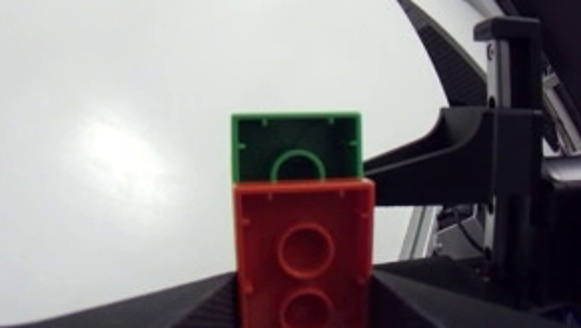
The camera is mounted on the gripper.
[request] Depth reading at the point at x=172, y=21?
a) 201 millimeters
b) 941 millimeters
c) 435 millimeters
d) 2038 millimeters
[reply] c) 435 millimeters
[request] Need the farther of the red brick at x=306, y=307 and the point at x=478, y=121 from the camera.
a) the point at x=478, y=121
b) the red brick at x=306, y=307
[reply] a) the point at x=478, y=121
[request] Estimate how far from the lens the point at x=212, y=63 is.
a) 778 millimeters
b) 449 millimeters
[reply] b) 449 millimeters
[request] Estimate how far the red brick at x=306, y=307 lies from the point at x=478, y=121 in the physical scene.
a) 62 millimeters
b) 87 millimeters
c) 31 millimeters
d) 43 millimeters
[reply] b) 87 millimeters
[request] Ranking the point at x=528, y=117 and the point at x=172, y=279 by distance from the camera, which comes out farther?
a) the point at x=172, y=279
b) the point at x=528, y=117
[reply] a) the point at x=172, y=279
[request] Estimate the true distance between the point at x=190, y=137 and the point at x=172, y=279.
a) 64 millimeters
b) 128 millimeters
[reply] b) 128 millimeters
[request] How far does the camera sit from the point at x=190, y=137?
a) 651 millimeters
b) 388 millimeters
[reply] b) 388 millimeters
